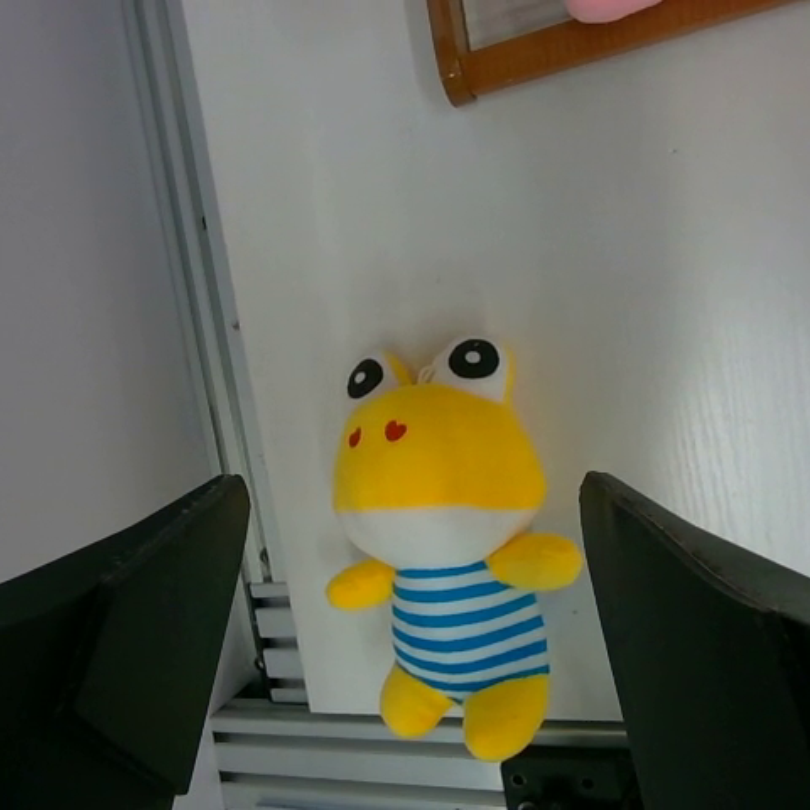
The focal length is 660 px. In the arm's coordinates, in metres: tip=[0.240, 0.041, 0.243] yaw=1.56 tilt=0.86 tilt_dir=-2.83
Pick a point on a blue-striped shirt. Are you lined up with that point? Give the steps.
Blue-striped shirt: at (468, 628)
Spot straight below the gripper: (556, 414)
Offset right in the image ≈ -0.030 m
Offset up in the image ≈ -0.098 m
Image right, in the arm's axes = (cos(yaw), sin(yaw)) = (cos(1.56), sin(1.56)) = (0.011, 1.000)
Image up, in the arm's axes = (-sin(yaw), cos(yaw)) = (-1.000, 0.011)
Move = offset right × image right + offset up × image up = -0.030 × (0.011, 1.000) + (-0.098) × (-1.000, 0.011) = (0.098, -0.031) m
Goal = tip + move = (0.240, 0.041) + (0.098, -0.031) = (0.338, 0.010) m
Length of the move = √(0.098² + (-0.031)²) = 0.103 m
Lined up (within 0.02 m)? 0.103 ≥ 0.02, so no
